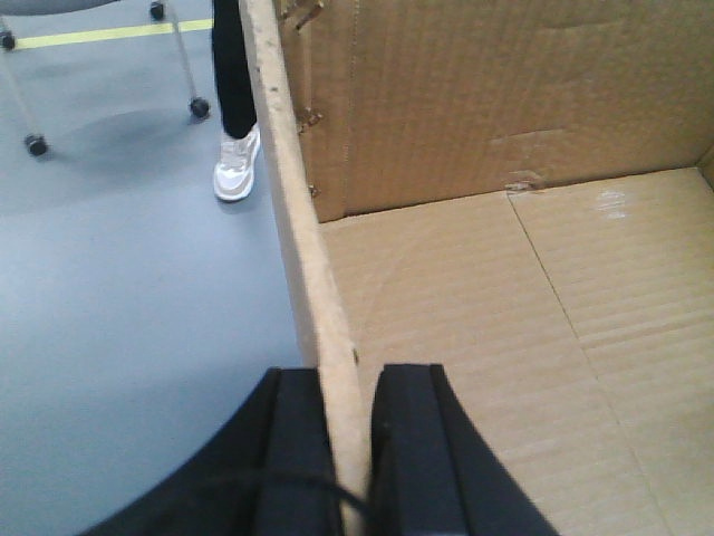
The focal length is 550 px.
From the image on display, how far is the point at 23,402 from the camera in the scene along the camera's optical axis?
1135mm

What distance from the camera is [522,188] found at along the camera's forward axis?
347 millimetres

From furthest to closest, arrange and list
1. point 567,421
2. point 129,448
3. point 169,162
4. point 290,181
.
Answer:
point 169,162 → point 129,448 → point 567,421 → point 290,181

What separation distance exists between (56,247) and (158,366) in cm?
43.1

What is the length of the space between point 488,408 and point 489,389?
11 mm

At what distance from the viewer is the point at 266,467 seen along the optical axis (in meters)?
0.08

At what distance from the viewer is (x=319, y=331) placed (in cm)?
10.9

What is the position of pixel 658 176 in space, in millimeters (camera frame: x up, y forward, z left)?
(44, 364, -207)

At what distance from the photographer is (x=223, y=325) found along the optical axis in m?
1.22

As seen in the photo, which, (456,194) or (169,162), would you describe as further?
(169,162)

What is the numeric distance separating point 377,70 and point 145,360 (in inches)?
41.68

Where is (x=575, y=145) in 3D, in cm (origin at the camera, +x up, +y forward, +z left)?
(6.2, 35.2, -14.7)

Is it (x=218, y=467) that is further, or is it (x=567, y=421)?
(x=567, y=421)

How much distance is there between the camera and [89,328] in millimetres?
1216

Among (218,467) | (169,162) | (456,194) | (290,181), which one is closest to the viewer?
(218,467)

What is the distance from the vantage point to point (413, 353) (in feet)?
0.94

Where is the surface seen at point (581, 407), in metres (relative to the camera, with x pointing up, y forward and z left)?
(-0.084, 0.282, -0.121)

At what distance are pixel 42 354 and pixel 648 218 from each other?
1.21 metres

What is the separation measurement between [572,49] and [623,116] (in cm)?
8.8

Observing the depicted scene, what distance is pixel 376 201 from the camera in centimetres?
34.0

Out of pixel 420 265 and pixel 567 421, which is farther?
pixel 420 265

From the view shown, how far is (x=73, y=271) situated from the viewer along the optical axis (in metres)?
1.30

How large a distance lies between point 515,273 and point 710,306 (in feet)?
0.37
